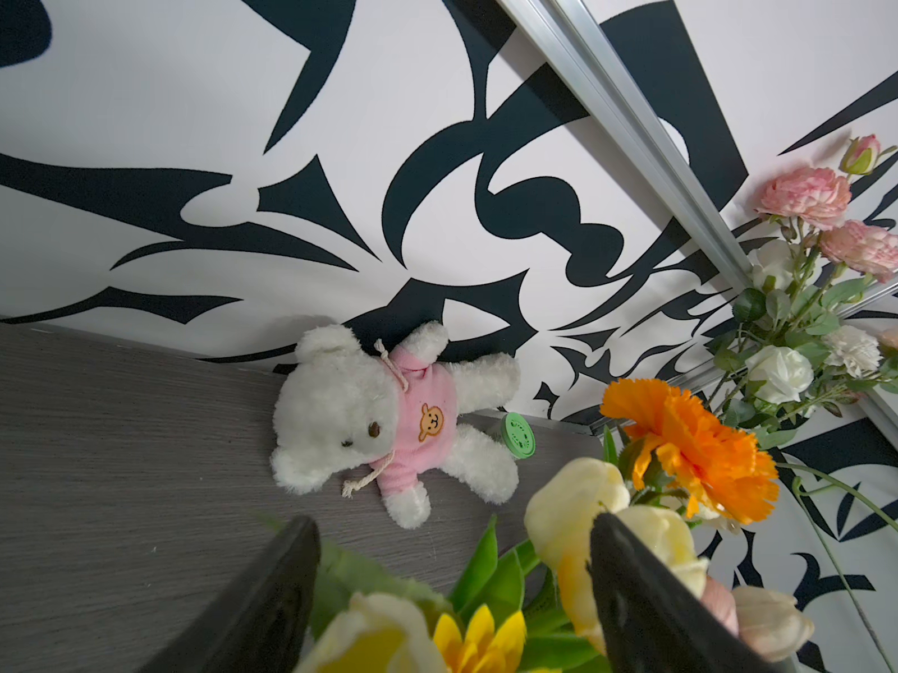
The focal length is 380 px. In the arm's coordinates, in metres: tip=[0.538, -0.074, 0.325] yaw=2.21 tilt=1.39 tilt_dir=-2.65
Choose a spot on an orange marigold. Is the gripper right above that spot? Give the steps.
Orange marigold: at (712, 456)
Where the gripper would land: below the picture
Gap right in the picture ≈ 0.099 m
Gap up in the picture ≈ 0.041 m
Picture right, in the arm's axes = (cos(yaw), sin(yaw)) = (cos(2.21), sin(2.21)) = (-0.597, 0.803)
Picture up, in the arm's axes = (-sin(yaw), cos(yaw)) = (-0.803, -0.597)
Move = gap right * picture right + gap up * picture up = 0.099 * (-0.597, 0.803) + 0.041 * (-0.803, -0.597) = (-0.092, 0.055) m
Target = tip + move = (0.538, -0.074) + (-0.092, 0.055) = (0.446, -0.019) m
Length of the move = sqrt((-0.092)^2 + 0.055^2) = 0.107 m
Lined up (within 0.02 m)? 0.107 >= 0.02, so no
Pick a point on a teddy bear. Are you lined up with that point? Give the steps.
Teddy bear: at (360, 410)
Where the gripper would land: below the picture
Gap right in the picture ≈ 0.053 m
Gap up in the picture ≈ 0.181 m
Picture right, in the arm's axes = (cos(yaw), sin(yaw)) = (cos(2.21), sin(2.21)) = (-0.597, 0.803)
Picture up, in the arm's axes = (-sin(yaw), cos(yaw)) = (-0.803, -0.597)
Move = gap right * picture right + gap up * picture up = 0.053 * (-0.597, 0.803) + 0.181 * (-0.803, -0.597) = (-0.177, -0.065) m
Target = tip + move = (0.538, -0.074) + (-0.177, -0.065) = (0.361, -0.139) m
Length of the move = sqrt((-0.177)^2 + (-0.065)^2) = 0.189 m
Lined up (within 0.02 m)? 0.189 >= 0.02, so no
